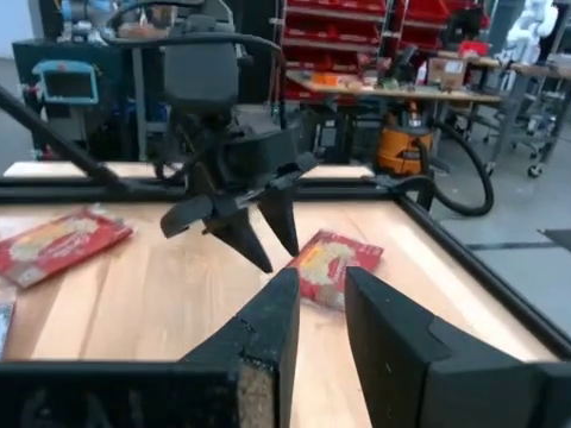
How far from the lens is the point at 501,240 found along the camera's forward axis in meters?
2.40

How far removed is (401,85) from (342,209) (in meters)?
2.79

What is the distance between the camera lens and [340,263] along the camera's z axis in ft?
1.69

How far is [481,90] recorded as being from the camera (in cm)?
336.7

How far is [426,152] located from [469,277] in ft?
8.59

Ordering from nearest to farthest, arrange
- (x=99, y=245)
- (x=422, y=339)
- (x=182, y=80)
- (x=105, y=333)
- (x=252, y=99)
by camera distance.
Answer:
(x=422, y=339)
(x=182, y=80)
(x=105, y=333)
(x=99, y=245)
(x=252, y=99)

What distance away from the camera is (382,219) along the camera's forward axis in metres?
0.67

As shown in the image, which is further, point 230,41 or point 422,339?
point 230,41

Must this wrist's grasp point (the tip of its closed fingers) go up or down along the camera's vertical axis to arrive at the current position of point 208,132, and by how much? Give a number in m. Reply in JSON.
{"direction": "up", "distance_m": 0.094}

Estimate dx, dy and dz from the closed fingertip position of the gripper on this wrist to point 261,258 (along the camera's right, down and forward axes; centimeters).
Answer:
(-3.4, 2.5, 27.2)

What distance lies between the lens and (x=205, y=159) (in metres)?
0.36

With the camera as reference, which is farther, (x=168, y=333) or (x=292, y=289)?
(x=168, y=333)

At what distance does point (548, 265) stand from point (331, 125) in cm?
162.8

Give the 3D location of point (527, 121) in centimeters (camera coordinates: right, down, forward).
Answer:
(225.3, -85.8, 357.8)

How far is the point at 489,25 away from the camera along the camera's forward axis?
397.1cm

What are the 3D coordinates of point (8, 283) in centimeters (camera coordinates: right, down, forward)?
(-31.1, 7.8, 42.5)

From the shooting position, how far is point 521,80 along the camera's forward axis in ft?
10.39

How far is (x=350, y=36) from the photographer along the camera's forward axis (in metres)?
3.89

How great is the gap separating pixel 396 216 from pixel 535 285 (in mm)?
1769

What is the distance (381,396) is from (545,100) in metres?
4.37

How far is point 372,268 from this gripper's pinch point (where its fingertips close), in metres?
0.42

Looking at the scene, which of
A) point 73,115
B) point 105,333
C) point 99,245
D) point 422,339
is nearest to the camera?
point 422,339

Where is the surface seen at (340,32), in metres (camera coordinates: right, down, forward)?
(0.562, -1.845, 3.914)

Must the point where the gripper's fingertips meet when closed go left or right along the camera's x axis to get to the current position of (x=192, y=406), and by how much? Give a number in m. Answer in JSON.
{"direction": "left", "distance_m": 0.018}

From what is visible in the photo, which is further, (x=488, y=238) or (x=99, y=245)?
(x=488, y=238)

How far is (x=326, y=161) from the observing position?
9.491ft

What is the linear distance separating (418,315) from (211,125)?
315 millimetres
